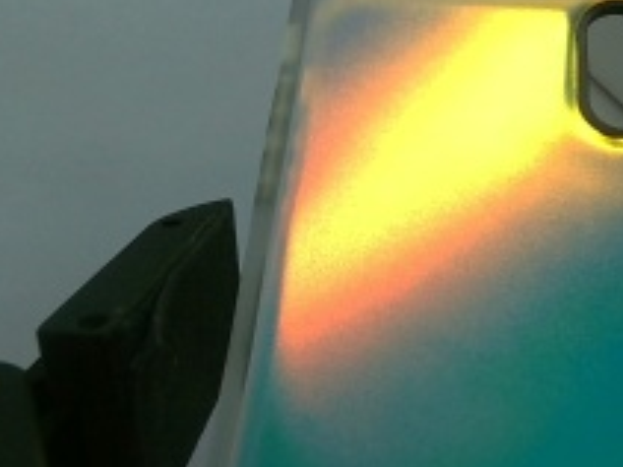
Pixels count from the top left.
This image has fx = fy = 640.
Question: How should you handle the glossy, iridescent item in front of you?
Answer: Grip it gently by its edges so that its glossy surface doesn't get scratched.

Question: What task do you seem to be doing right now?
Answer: I seem to be reaching for or positioning my gripper beside a shiny, colorful phone case.

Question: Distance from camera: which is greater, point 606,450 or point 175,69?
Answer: Point 175,69 is the farther one.

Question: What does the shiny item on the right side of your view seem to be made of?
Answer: It seems to be made of smooth plastic with a clear edge.

